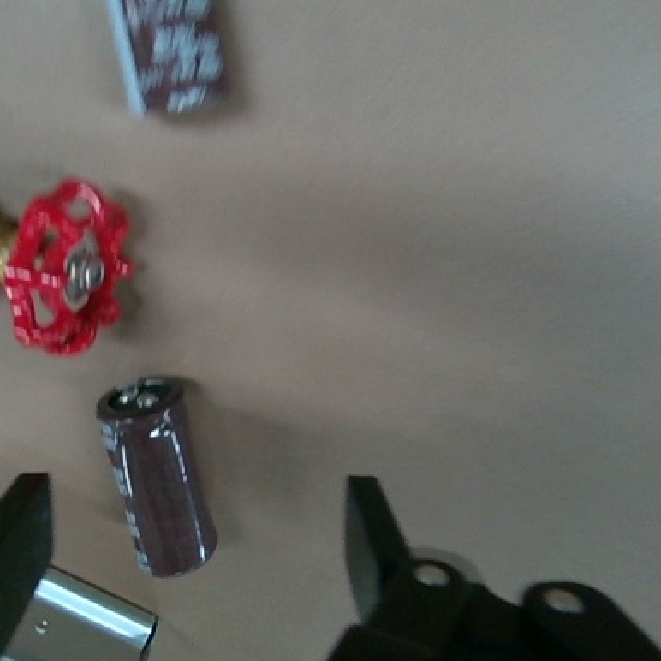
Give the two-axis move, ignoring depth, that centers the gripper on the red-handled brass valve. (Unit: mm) left: 45, then up: 62
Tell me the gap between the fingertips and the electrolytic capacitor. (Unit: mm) 54
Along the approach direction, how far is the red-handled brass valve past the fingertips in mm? 17
